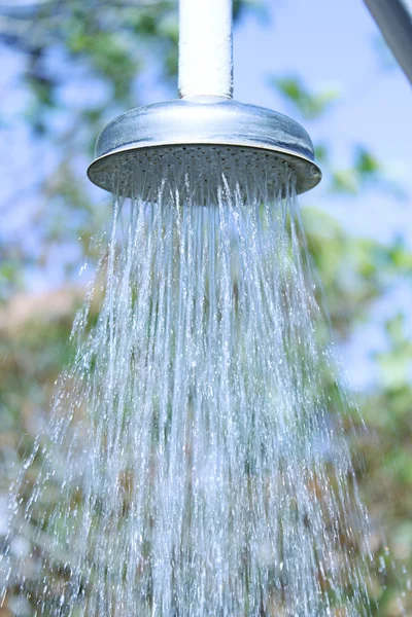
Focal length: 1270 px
1. What's your best estimate of how long the shower head nozzle plate seen at x=201, y=144 is? Roughly is fine. Write numbers in words.
Five inches
